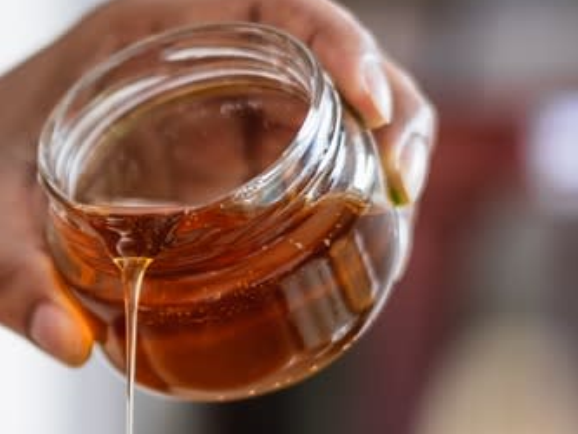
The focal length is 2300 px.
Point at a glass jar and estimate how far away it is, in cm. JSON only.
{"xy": [219, 210], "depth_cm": 50.0}
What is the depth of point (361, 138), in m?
0.531
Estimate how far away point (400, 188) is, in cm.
53.9
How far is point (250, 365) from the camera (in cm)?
52.4
